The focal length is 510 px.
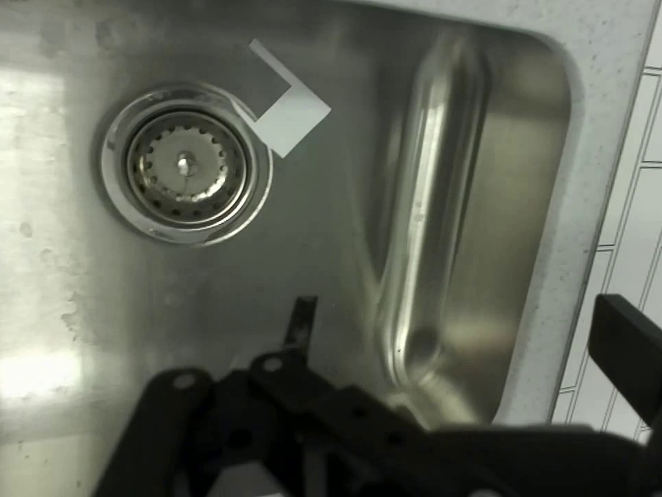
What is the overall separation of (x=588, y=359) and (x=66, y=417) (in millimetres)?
364

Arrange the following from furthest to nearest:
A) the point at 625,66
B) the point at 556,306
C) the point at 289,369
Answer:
the point at 556,306 → the point at 625,66 → the point at 289,369

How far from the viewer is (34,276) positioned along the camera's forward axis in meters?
0.35

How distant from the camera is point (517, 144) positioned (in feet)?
1.05

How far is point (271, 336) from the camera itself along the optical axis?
0.41m

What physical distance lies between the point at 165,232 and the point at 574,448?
32.5cm

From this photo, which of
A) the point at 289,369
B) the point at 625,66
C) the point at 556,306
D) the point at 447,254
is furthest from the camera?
the point at 447,254

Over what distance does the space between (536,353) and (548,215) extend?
8.7cm

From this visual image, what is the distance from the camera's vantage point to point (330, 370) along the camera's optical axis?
17.16 inches

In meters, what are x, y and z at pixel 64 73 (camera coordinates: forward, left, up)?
(0.318, 0.162, 0.107)

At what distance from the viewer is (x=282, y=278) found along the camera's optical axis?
1.321 ft

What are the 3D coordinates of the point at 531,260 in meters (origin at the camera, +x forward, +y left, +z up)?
(0.306, -0.123, -0.007)

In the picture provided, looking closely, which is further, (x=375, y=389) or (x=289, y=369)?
(x=375, y=389)

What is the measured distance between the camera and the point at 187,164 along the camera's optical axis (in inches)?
14.43

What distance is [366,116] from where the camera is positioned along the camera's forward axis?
0.38 meters

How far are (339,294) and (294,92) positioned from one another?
6.45 inches

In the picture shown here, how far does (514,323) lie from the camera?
32.4cm

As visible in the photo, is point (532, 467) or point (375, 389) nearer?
point (532, 467)

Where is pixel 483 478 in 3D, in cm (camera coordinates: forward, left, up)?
(7.3, -2.2, -3.3)

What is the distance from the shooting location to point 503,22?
8.89 inches

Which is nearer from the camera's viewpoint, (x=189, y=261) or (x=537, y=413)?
(x=537, y=413)

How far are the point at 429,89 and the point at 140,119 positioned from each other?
0.20 meters

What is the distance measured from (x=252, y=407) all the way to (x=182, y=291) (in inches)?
11.25
